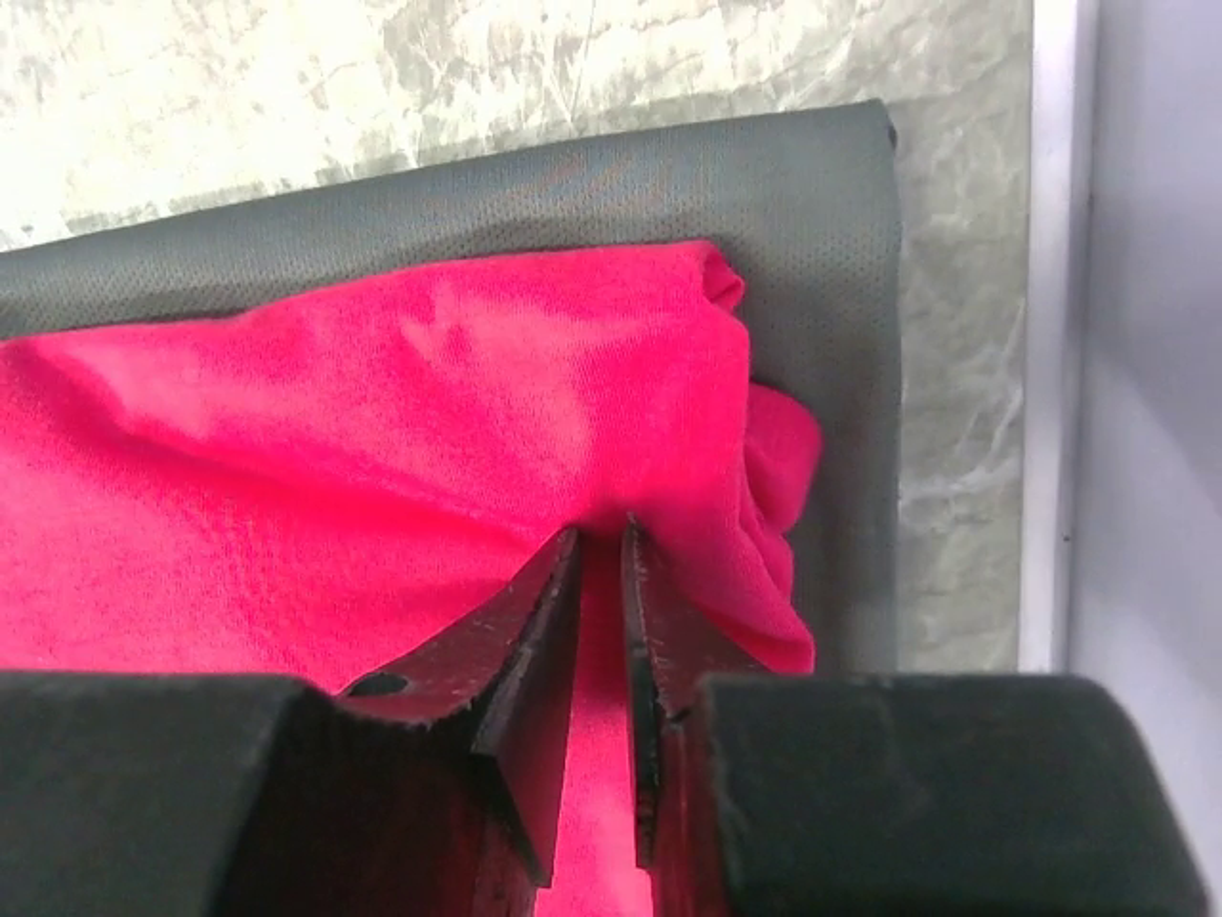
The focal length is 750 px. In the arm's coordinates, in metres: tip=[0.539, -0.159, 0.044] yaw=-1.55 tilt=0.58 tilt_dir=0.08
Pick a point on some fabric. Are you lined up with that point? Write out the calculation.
Fabric: at (791, 191)
Spot straight below the gripper: (598, 547)
Gap right in the image ≈ 0.035 m
Gap up in the image ≈ 0.067 m
Image right, in the arm's axes = (cos(yaw), sin(yaw)) = (cos(-1.55), sin(-1.55)) = (0.021, -1.000)
Image up, in the arm's axes = (-sin(yaw), cos(yaw)) = (1.000, 0.021)
Move = gap right × image right + gap up × image up = 0.035 × (0.021, -1.000) + 0.067 × (1.000, 0.021) = (0.068, -0.034) m
Target = tip + move = (0.539, -0.159) + (0.068, -0.034) = (0.607, -0.193) m
Distance to move = √(0.068² + (-0.034)²) = 0.076 m
Lined up (within 0.02 m)? 0.076 ≥ 0.02, so no
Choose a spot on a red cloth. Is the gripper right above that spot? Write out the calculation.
Red cloth: at (294, 486)
Spot straight below the gripper: (598, 547)
Gap right in the image ≈ -0.057 m
Gap up in the image ≈ 0.015 m
Image right, in the arm's axes = (cos(yaw), sin(yaw)) = (cos(-1.55), sin(-1.55)) = (0.021, -1.000)
Image up, in the arm's axes = (-sin(yaw), cos(yaw)) = (1.000, 0.021)
Move = gap right × image right + gap up × image up = -0.057 × (0.021, -1.000) + 0.015 × (1.000, 0.021) = (0.014, 0.057) m
Target = tip + move = (0.539, -0.159) + (0.014, 0.057) = (0.553, -0.102) m
Distance to move = √(0.014² + 0.057²) = 0.059 m
Lined up (within 0.02 m)? 0.059 ≥ 0.02, so no
